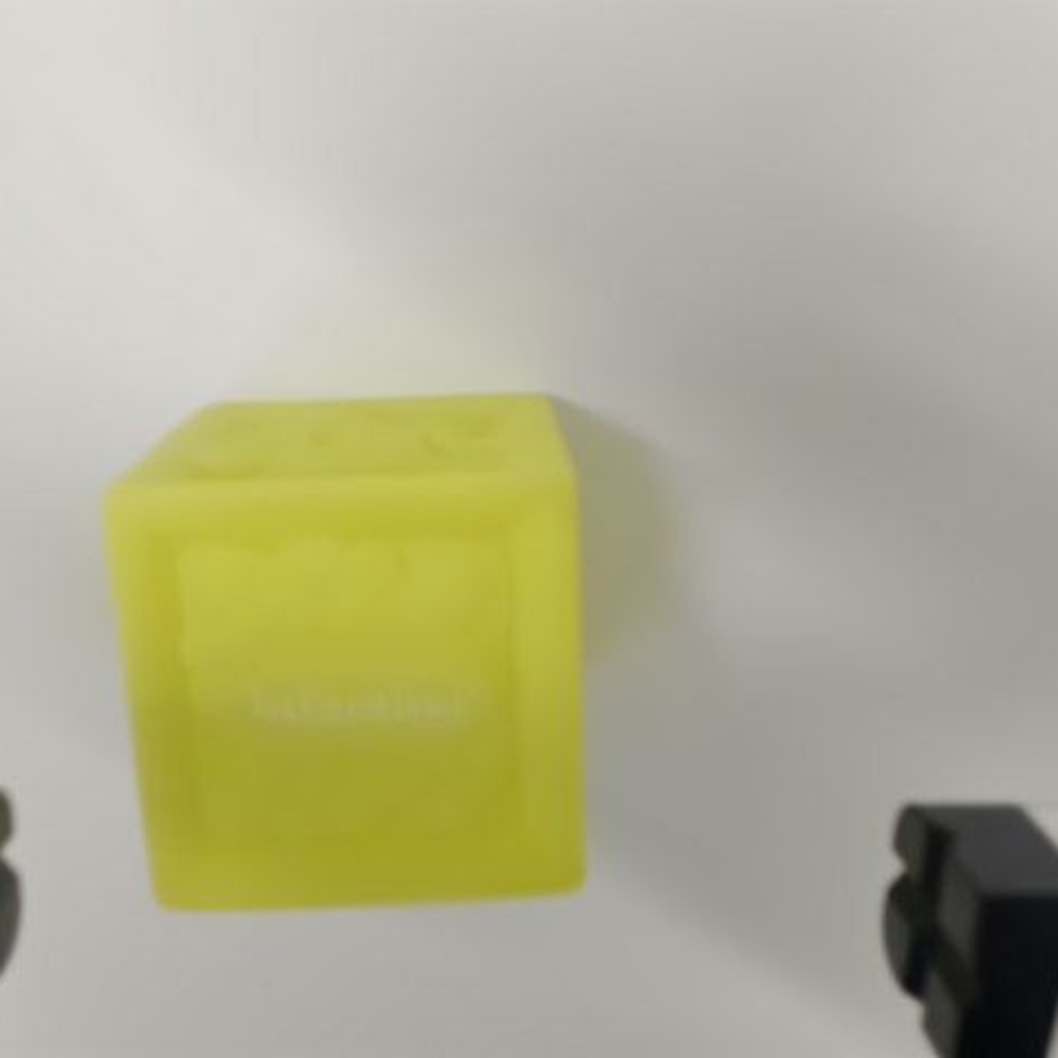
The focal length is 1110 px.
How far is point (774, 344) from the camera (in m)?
0.17
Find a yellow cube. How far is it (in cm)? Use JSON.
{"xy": [344, 574], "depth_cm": 13.2}
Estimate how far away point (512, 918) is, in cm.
20.3
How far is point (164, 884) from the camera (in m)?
0.14
